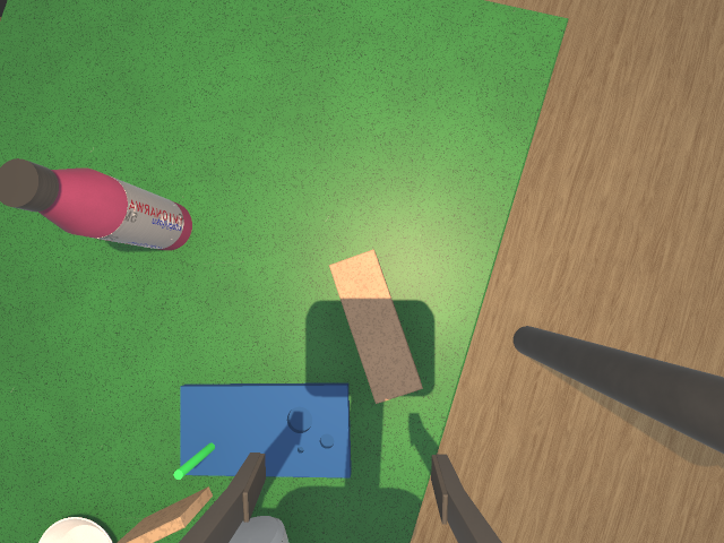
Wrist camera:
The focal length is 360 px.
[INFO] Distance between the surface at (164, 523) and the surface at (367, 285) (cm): 26.4 cm
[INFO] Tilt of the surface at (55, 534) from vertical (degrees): 50 degrees
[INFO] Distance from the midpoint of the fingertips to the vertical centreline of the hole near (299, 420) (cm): 8.1 cm
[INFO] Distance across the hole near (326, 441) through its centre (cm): 1.3 cm
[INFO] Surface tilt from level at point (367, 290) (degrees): 0 degrees
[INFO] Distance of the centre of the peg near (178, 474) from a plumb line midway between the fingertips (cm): 16.9 cm
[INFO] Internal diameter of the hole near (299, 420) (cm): 2.4 cm
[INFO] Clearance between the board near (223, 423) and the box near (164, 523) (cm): 1.4 cm
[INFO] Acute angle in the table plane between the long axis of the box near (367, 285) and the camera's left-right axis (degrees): 71 degrees
